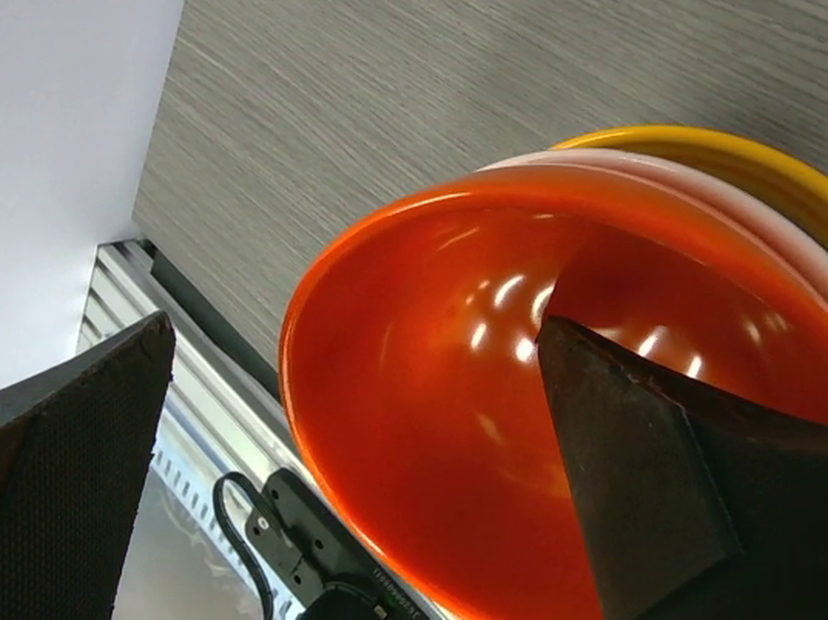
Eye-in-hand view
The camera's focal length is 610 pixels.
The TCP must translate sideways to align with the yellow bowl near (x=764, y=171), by 9.3 cm to the right.
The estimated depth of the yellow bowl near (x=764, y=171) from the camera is 13.8 cm.
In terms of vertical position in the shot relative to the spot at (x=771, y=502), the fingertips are further up.
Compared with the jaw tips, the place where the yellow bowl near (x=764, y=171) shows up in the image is higher.
